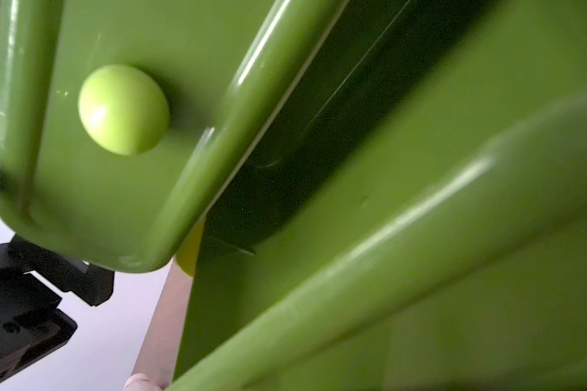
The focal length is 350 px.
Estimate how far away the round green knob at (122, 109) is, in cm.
9.1
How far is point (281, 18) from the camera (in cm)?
8.9
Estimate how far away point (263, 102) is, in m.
0.10
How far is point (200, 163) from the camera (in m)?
0.12
